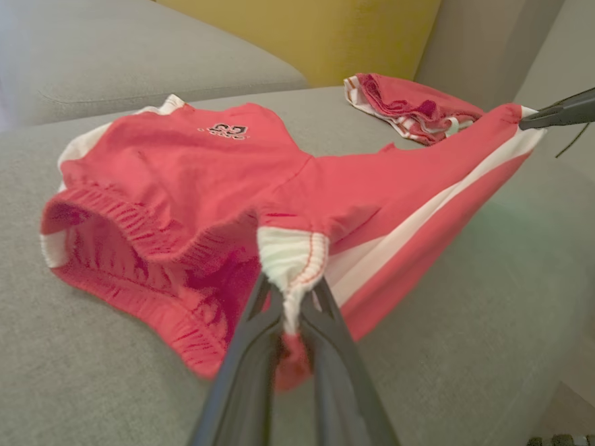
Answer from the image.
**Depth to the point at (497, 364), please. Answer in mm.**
208

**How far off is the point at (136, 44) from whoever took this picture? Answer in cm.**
66

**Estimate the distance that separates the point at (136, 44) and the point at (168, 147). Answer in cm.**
50

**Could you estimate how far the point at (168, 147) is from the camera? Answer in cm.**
30

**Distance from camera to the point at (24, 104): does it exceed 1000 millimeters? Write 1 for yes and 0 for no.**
0

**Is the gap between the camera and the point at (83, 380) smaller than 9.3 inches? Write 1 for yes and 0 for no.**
1

